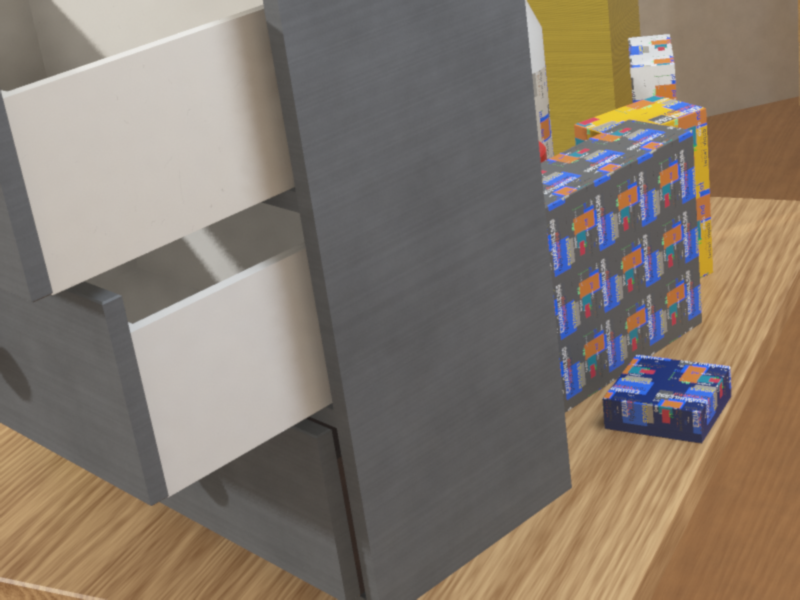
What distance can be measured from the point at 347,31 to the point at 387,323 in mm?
175

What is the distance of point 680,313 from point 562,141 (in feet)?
6.34

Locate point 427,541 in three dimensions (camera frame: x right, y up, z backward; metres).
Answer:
(0.017, -0.153, -0.921)

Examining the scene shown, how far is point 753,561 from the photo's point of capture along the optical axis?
224.1cm

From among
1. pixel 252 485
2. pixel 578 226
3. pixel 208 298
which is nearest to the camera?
pixel 208 298

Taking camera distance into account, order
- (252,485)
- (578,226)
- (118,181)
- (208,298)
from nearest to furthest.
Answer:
(118,181) → (208,298) → (252,485) → (578,226)

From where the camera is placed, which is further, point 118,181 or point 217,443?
point 217,443

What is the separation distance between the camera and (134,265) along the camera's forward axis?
42.62 inches

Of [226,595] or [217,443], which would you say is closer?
[217,443]

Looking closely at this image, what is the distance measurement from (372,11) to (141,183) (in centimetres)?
16.1

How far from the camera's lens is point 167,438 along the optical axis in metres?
0.78

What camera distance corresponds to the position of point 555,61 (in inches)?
118.71

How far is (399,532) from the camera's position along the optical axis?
900 mm

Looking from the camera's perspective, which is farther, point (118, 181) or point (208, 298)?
point (208, 298)

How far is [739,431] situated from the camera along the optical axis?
2.58 m

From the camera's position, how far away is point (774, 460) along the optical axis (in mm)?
2486

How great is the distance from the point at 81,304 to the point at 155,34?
21.1 centimetres

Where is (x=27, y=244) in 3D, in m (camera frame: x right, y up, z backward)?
(-0.178, 0.026, -0.692)

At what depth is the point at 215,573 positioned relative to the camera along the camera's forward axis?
98.2cm

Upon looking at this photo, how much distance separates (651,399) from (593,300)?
92 millimetres

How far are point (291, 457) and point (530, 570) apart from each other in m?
0.18

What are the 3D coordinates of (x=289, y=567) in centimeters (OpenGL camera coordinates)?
(-7.2, -17.4, -94.3)

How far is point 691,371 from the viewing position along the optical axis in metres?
1.09
